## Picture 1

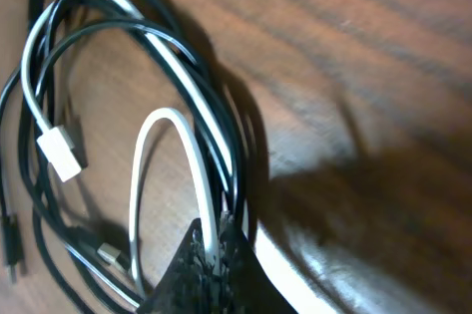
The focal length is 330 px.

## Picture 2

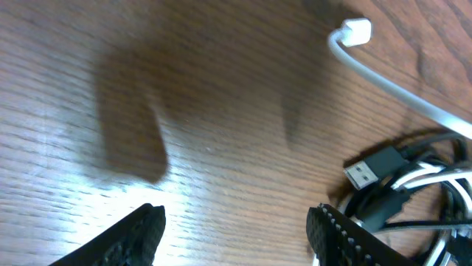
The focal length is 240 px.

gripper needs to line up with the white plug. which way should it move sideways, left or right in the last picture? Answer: right
